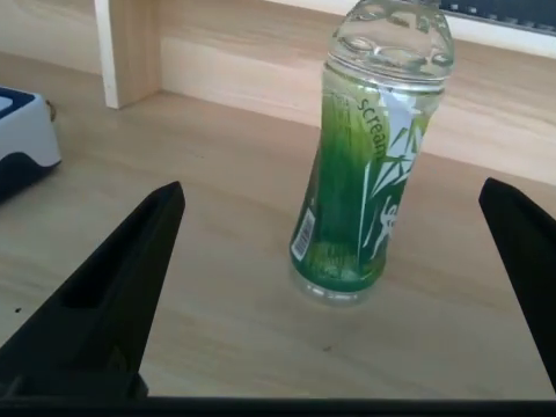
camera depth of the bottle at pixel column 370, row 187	211 mm
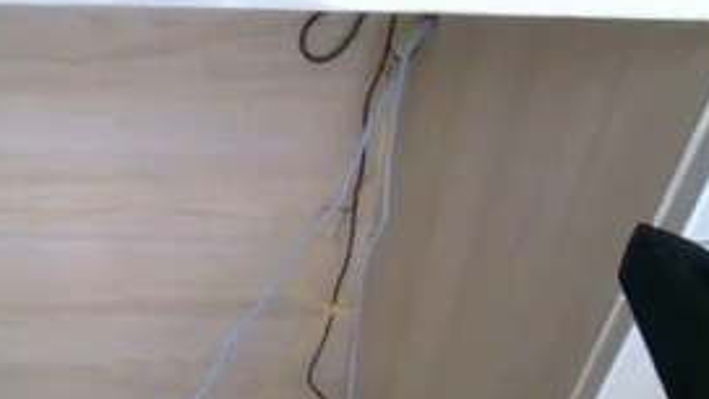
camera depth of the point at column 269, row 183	1017 mm
